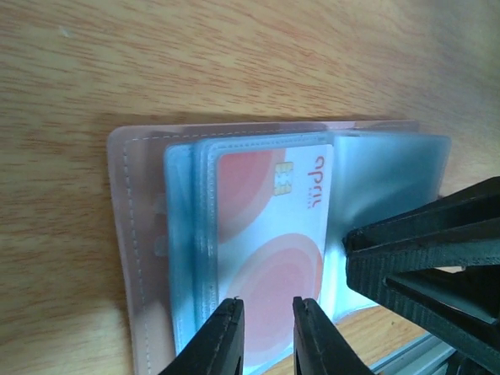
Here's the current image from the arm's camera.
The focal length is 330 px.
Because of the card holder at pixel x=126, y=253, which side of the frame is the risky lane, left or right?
left
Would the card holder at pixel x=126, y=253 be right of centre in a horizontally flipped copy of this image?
yes
